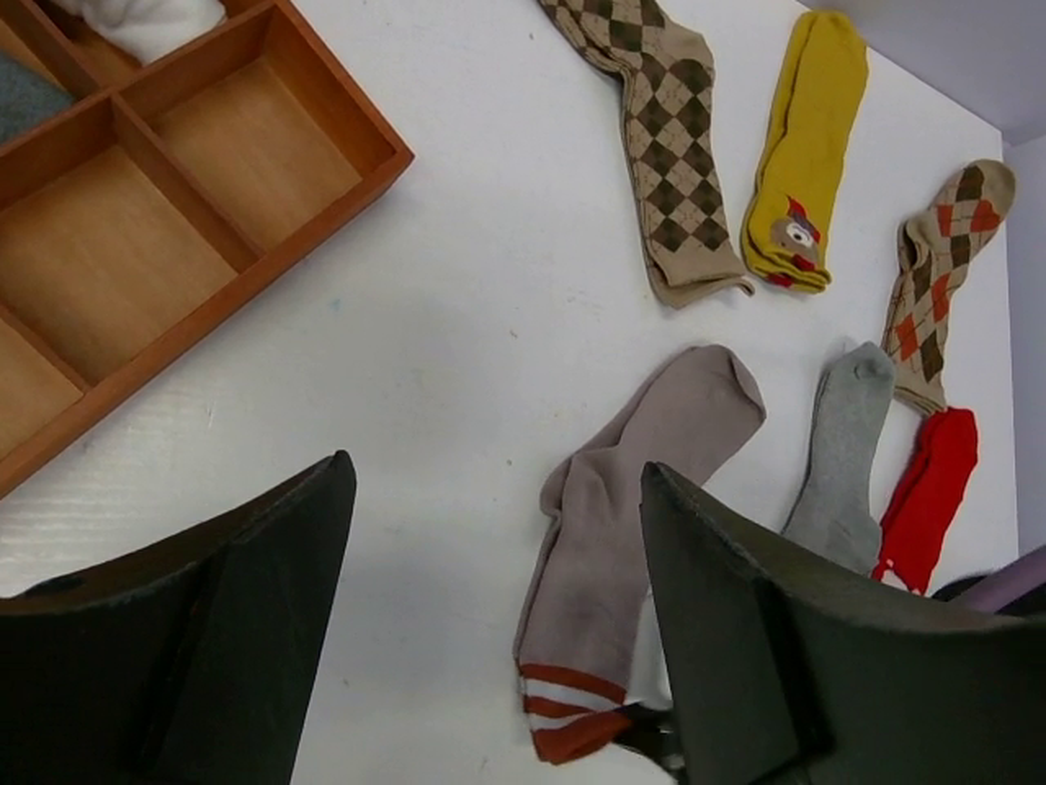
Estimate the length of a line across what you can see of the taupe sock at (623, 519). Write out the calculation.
Actual size ≈ 25.7 cm
Edge pixels: (531, 727), (700, 348)
Size in the image = √((700 - 531)² + (727 - 348)²) = 415 px
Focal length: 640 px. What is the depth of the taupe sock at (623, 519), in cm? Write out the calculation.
Distance from the camera = focal length · actual size / size in the image = 640 · 25.7 / 415 = 39.6 cm
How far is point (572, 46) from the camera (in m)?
0.420
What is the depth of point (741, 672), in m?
0.080
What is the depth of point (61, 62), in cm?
25.4
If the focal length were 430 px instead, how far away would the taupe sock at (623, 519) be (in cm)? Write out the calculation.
Distance from the camera = focal length · actual size / size in the image = 430 · 25.7 / 415 = 26.6 cm
